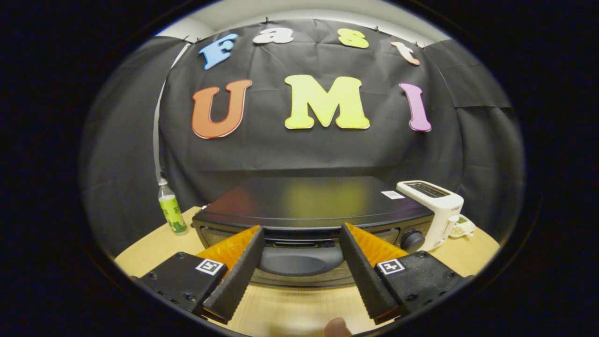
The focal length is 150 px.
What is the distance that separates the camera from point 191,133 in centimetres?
51.0

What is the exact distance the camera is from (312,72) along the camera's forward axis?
0.532m

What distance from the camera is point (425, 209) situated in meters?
0.148

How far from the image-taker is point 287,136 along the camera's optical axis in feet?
1.775

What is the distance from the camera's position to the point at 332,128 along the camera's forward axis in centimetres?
54.6

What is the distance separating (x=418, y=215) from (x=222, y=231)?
24.4 centimetres

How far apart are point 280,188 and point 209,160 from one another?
0.428m

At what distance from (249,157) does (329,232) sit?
0.475 m

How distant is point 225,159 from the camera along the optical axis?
532 mm

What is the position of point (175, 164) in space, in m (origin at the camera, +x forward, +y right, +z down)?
(0.529, -0.625, -0.032)

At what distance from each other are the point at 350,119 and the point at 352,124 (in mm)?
28

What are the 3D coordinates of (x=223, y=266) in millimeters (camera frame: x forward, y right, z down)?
(62, -49, 66)

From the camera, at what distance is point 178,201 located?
1.819ft

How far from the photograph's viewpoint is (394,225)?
13.9cm

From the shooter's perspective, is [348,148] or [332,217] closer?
[332,217]

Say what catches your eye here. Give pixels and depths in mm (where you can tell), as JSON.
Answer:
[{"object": "round knob", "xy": [412, 241], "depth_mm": 130}, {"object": "black toaster oven", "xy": [309, 201], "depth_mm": 217}, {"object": "white pop-up toaster", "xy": [433, 208]}, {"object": "green label", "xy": [171, 210]}, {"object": "wooden table", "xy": [154, 248]}]

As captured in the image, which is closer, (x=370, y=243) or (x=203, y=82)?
(x=370, y=243)

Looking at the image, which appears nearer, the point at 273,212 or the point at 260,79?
the point at 273,212
